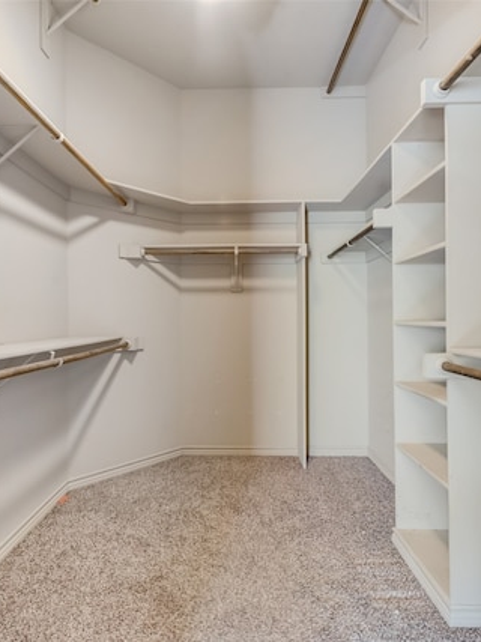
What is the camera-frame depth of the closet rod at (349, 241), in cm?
232.2
